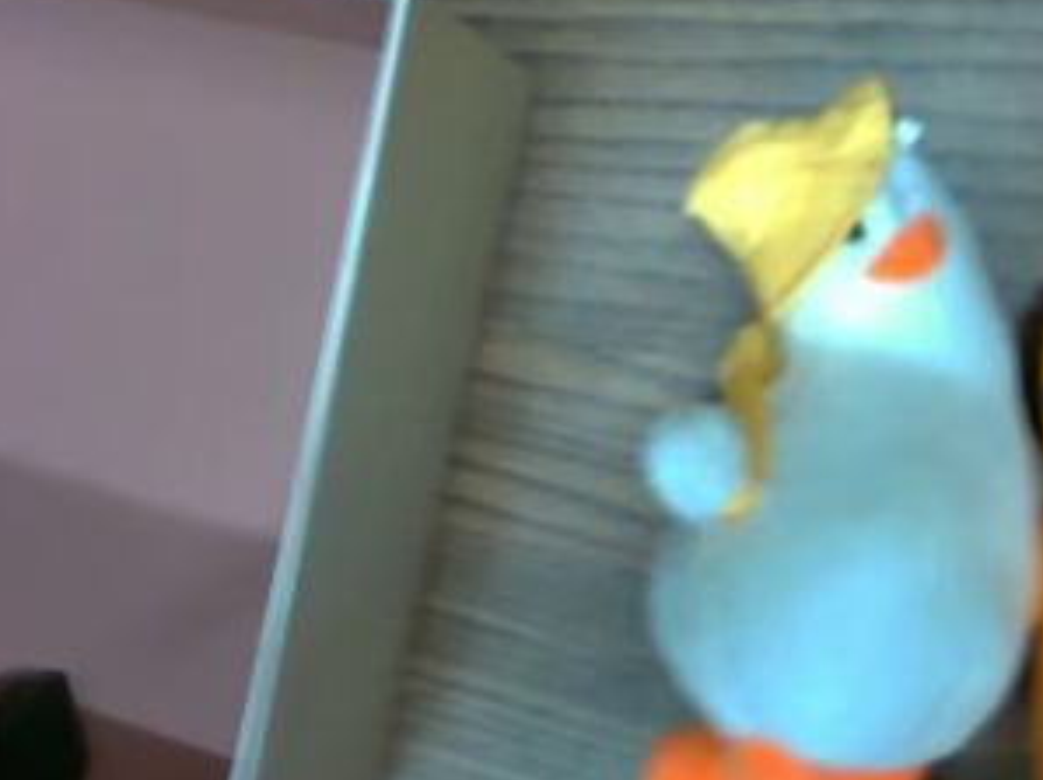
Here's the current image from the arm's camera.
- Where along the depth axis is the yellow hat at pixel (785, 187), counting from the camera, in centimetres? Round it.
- It's roughly 22 cm from the lens.
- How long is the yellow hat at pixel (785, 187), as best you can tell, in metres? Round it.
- Roughly 0.04 m at its longest.
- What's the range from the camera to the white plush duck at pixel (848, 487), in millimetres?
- Around 204 mm.
